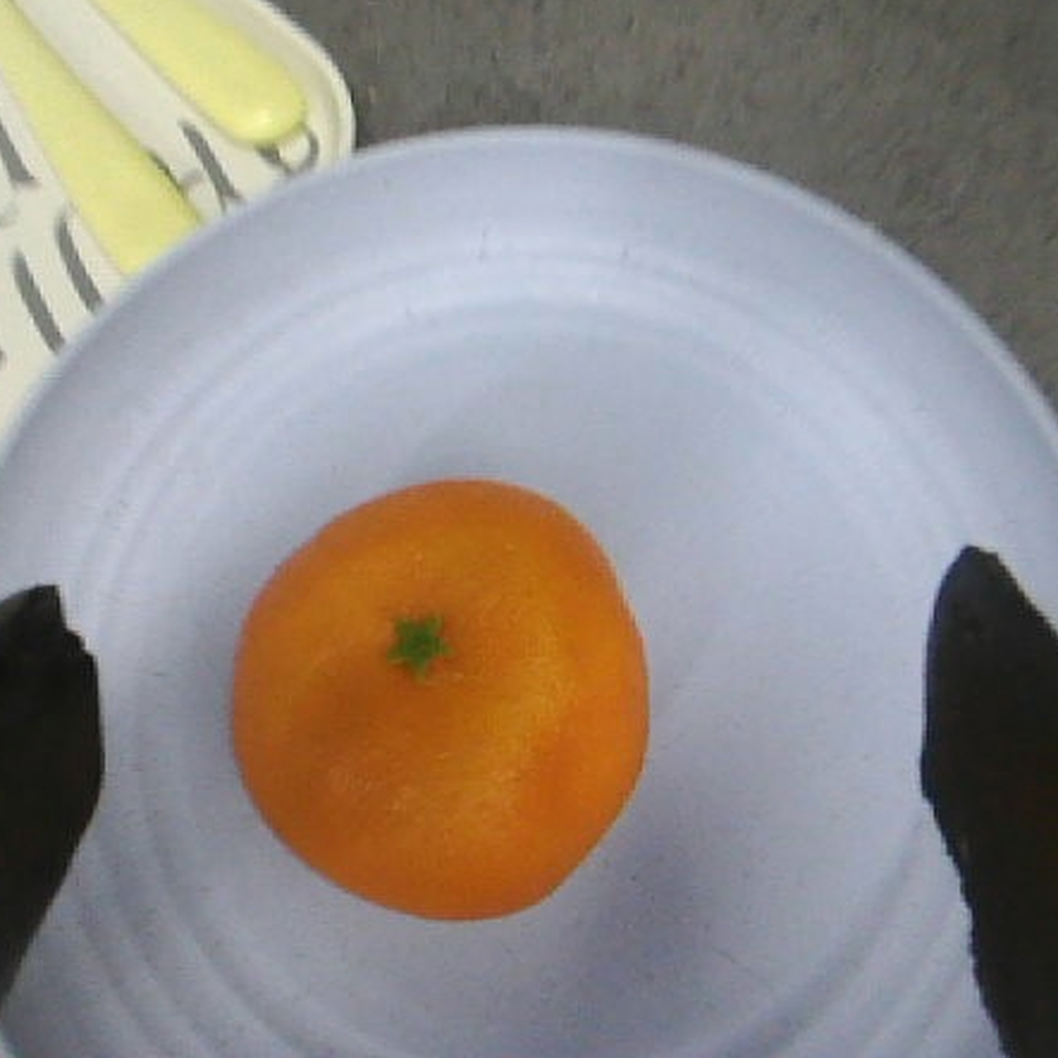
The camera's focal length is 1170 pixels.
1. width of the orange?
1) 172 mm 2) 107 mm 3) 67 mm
3
